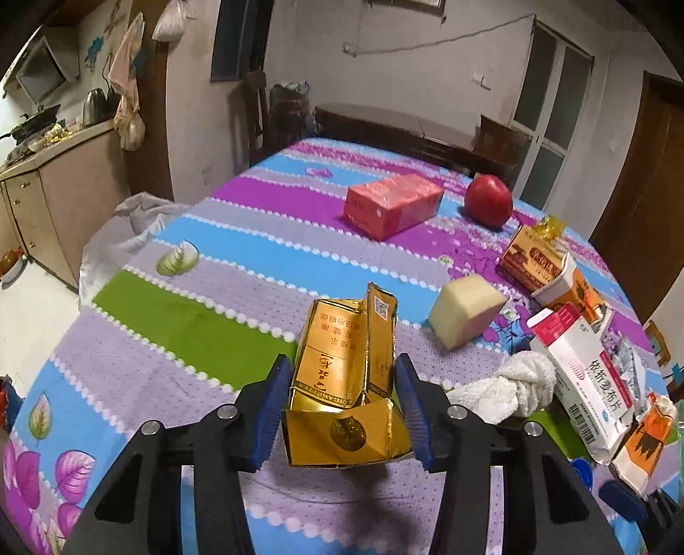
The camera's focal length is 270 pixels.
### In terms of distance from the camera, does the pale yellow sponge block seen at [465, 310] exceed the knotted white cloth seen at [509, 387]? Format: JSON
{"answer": true}

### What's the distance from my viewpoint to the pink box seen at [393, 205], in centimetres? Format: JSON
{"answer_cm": 27}

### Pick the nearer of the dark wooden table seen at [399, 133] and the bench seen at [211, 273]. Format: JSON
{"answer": "bench"}

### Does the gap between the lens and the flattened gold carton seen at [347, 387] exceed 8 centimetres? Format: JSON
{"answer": true}

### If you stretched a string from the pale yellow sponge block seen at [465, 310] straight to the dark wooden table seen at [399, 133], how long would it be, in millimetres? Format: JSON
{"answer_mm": 1033}

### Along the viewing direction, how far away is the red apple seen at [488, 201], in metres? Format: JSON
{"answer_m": 0.34}

